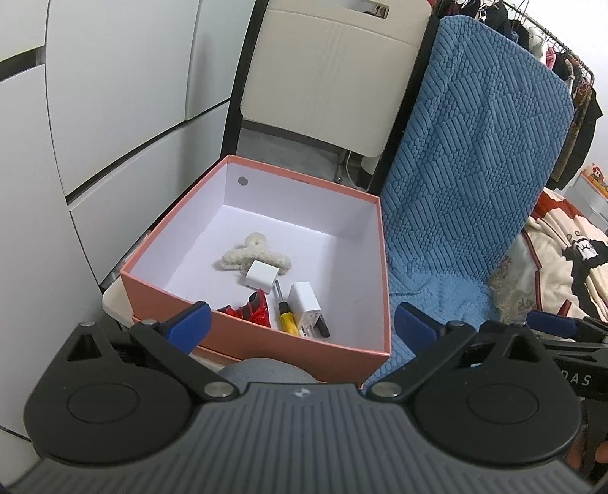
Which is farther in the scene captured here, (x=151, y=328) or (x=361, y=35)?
(x=361, y=35)

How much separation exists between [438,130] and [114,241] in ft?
2.209

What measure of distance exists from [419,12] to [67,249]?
732mm

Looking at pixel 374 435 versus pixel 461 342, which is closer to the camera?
pixel 374 435

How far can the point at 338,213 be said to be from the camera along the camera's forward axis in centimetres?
56.9

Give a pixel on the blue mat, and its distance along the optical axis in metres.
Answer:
(475, 182), 0.496 metres

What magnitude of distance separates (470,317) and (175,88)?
0.797 meters

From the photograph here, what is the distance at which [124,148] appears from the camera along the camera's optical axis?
0.432m

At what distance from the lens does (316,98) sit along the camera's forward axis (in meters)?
0.497

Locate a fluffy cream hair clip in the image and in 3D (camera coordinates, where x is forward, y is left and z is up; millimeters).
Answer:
(250, 256), at (459, 84, -28)

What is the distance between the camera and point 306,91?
1.621ft

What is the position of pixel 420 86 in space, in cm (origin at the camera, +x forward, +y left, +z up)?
(43.0, -21.2, 27.4)

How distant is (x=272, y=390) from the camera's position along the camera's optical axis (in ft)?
0.198

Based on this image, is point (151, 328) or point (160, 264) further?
point (160, 264)

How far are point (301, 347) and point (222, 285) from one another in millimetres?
211

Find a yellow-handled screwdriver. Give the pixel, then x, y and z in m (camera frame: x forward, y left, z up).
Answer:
(286, 316), at (0.400, 0.024, -0.111)

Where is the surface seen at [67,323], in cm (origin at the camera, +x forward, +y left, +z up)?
(36.7, 42.6, -15.3)

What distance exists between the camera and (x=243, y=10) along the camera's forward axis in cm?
58.5

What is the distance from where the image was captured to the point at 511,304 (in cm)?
50.3

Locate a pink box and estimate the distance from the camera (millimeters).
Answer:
(289, 353), 286 millimeters

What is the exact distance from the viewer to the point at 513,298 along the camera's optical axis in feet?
1.655

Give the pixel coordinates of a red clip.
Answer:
(252, 309)
